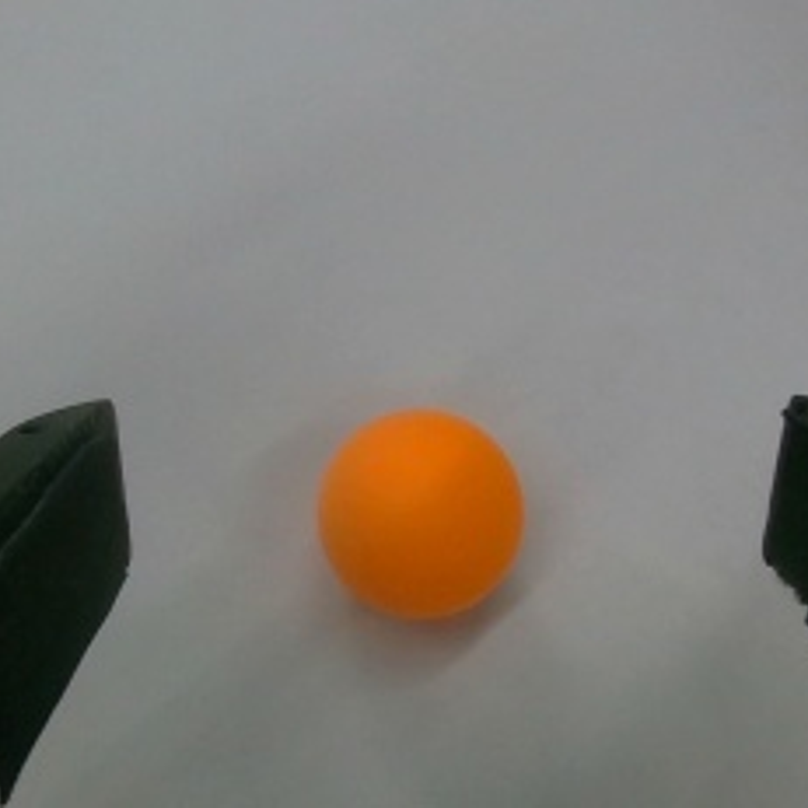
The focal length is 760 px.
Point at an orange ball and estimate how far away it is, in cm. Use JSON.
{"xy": [421, 512], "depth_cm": 13.4}
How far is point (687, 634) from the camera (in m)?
0.161
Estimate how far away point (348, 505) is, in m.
0.139
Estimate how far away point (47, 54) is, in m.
0.237
